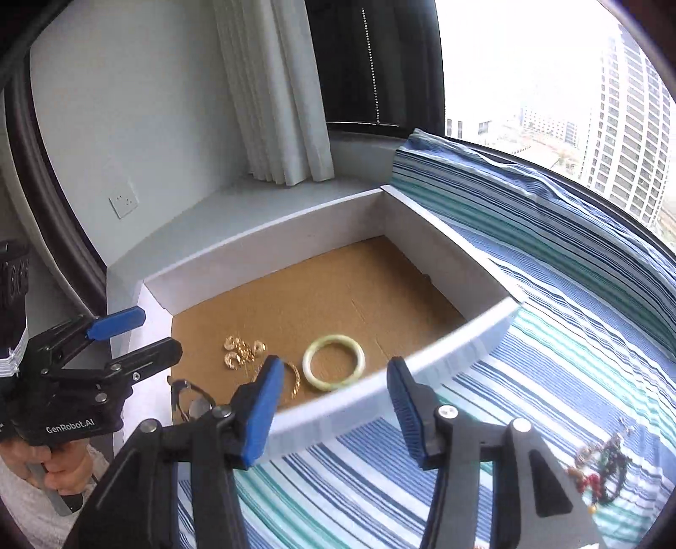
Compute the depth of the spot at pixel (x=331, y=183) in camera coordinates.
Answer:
About 0.706 m.
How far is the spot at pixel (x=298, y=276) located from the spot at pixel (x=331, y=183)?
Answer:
About 0.393 m.
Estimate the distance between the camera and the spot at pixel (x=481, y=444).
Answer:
About 0.061 m.
